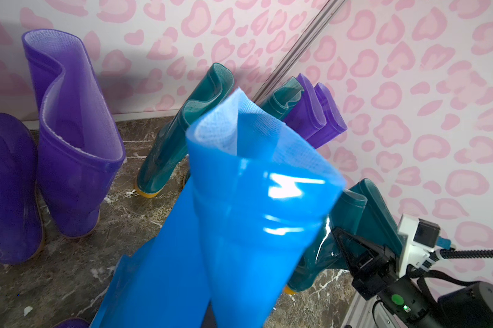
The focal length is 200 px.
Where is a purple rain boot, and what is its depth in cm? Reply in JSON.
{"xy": [85, 174], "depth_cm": 18.5}
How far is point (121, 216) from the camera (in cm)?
40.8
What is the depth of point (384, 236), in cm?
40.5
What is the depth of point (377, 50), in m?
0.57
